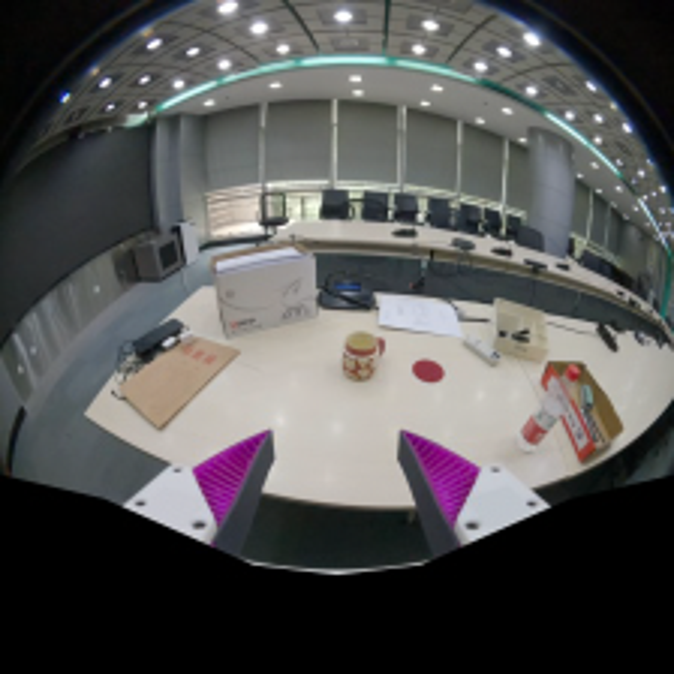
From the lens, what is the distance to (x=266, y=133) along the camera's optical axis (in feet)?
12.368

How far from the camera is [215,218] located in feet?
15.252

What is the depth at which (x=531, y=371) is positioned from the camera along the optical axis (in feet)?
2.182

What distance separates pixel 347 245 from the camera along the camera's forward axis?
1.934 m

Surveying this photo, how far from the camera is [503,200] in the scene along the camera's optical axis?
460.5 cm

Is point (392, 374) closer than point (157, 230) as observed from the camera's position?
Yes

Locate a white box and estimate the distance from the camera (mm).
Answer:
(266,290), 759 mm

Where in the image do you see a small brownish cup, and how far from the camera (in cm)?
(362, 353), 60.7 cm

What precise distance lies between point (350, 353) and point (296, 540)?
100.9 centimetres

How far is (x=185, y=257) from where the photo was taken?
3.575 meters

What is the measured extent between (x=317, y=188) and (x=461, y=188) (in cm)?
309.7

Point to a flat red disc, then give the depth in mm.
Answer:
(428, 371), 678 mm

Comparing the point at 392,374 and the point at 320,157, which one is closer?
the point at 392,374

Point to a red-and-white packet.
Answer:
[576, 410]

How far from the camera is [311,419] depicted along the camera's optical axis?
1.782 feet

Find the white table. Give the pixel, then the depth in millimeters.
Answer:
(302, 407), 572 millimeters

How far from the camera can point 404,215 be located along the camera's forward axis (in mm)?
4743

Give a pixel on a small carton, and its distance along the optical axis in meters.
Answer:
(519,326), 0.751 meters

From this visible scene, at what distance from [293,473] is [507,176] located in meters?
6.800

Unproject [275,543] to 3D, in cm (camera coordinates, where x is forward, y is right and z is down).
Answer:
(92.0, -30.1, 98.5)

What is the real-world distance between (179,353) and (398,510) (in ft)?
2.391

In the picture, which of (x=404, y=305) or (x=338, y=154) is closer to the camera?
(x=404, y=305)

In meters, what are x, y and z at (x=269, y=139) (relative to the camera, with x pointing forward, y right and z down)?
(3.856, -1.331, -3.753)
